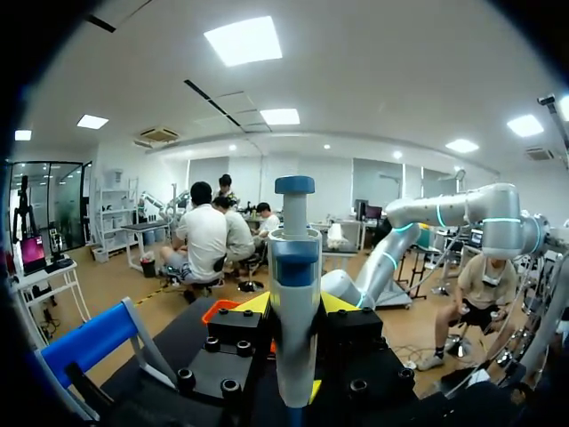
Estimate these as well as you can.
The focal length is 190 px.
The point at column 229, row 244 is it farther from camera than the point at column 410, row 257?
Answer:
No.
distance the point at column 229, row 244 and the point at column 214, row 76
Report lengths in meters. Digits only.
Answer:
2.07
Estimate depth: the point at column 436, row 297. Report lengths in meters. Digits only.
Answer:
2.05
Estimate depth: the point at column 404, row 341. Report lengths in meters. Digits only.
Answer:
1.32
